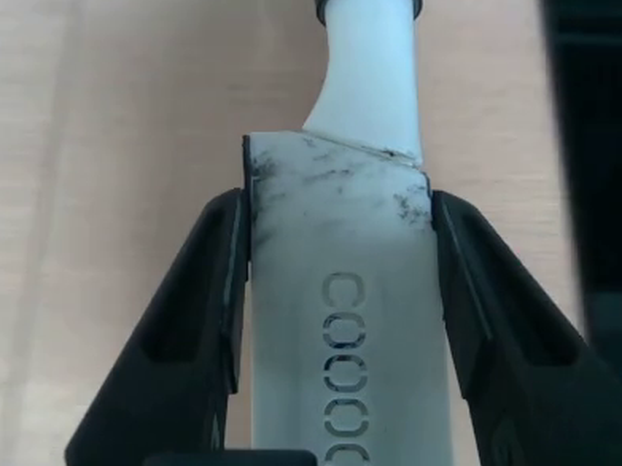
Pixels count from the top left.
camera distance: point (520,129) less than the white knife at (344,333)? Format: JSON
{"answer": false}

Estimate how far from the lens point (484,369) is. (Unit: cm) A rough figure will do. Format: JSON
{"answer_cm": 9}

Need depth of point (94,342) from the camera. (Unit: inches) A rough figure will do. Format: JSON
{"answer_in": 8}

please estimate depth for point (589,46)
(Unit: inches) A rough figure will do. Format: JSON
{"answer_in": 8}

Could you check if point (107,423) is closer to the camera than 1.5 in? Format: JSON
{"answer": false}

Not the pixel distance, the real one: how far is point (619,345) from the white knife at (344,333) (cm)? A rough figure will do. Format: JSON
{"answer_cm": 13}

